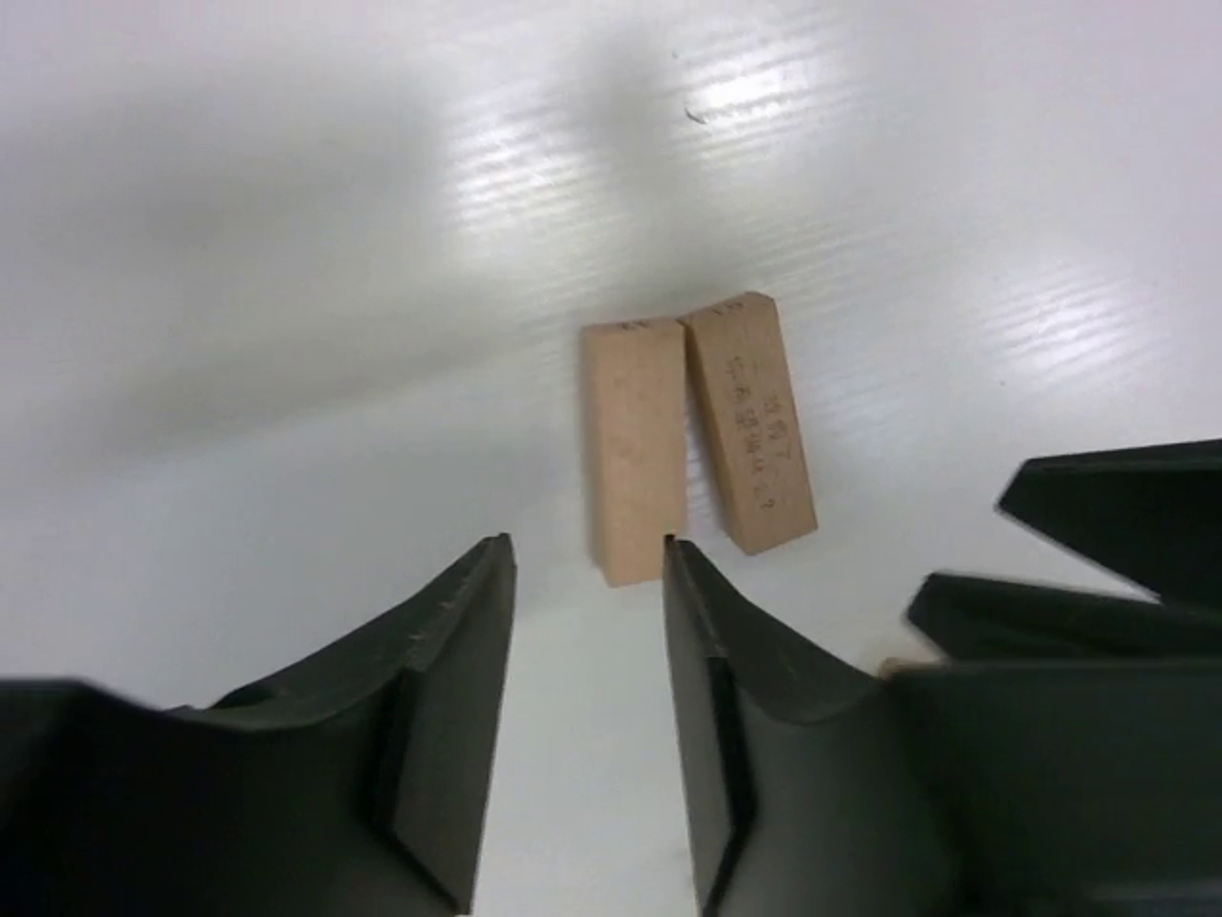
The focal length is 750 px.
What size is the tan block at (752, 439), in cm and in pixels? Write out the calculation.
Actual span ~ 7.5 cm
Opposite edges: (726, 301), (773, 545)
Span in the image = sqrt((773 - 726)**2 + (545 - 301)**2) = 248 px
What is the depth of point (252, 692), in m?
0.07
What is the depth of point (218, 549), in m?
0.20
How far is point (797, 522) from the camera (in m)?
0.23
